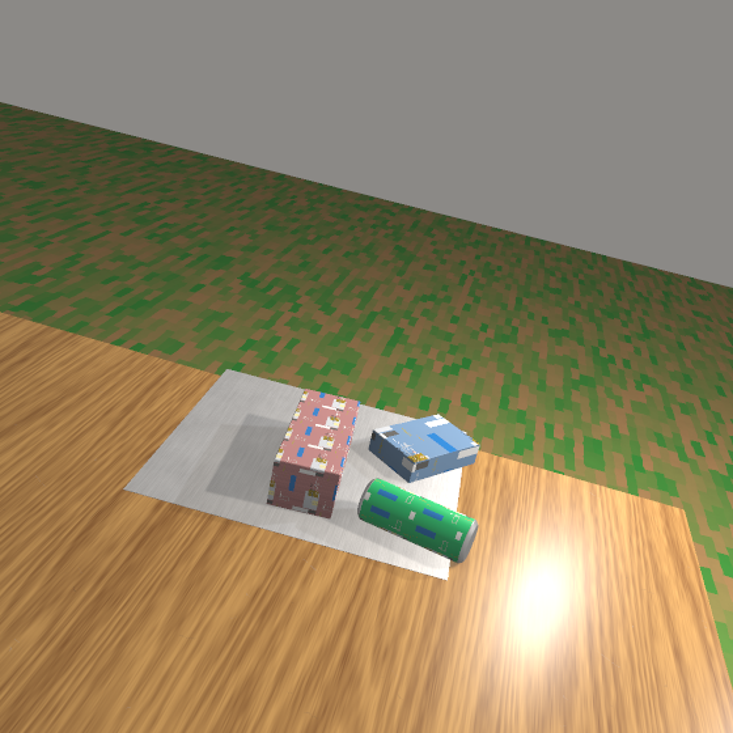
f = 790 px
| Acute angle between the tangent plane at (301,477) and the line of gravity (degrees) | 0 |
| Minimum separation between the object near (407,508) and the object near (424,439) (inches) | 3 |
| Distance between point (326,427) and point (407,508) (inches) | 6 |
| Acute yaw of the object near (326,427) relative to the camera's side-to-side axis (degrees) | 83 |
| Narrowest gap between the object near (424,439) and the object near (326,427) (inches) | 1 |
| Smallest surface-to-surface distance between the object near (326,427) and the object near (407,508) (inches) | 1 |
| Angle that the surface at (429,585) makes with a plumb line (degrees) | 90 |
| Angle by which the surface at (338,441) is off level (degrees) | 0 |
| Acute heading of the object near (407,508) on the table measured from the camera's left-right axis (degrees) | 25 |
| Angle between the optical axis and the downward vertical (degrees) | 65 |
